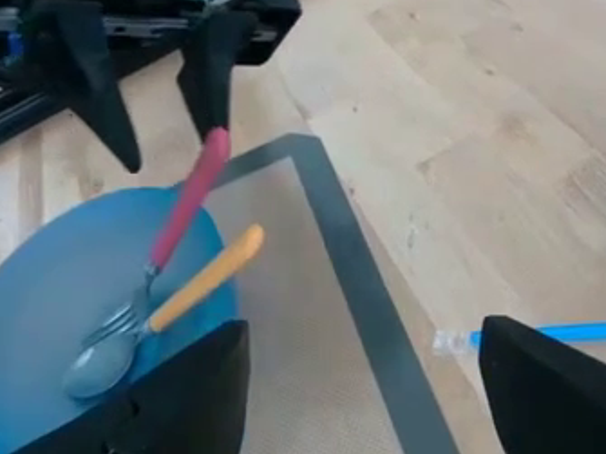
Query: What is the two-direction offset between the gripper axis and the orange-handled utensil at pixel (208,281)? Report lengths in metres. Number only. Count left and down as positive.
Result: [0.059, 0.064]
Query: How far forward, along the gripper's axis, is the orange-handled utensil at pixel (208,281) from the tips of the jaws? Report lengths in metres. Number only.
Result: 0.165
